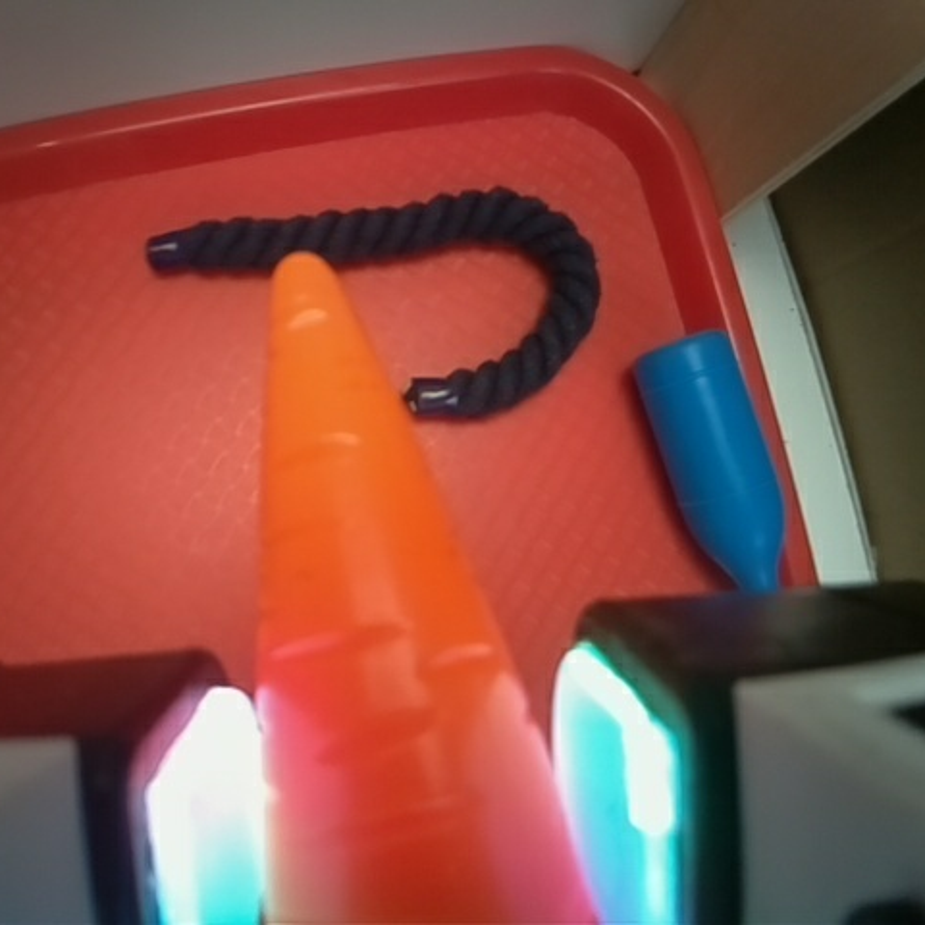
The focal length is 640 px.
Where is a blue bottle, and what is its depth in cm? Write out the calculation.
Position in the image: (692, 386)
Edges: (670, 484), (767, 450)
Size in pixels = √((767 − 670)² + (484 − 450)²) = 103 px
Actual size ≈ 3.4 cm
Distance from the camera = focal length × actual size ÷ size in pixels = 640 × 3.4 ÷ 103 = 21.1 cm
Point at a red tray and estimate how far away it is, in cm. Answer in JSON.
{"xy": [41, 415], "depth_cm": 21.1}
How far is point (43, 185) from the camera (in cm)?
21.7
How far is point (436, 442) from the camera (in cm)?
22.9
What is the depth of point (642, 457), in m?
0.239
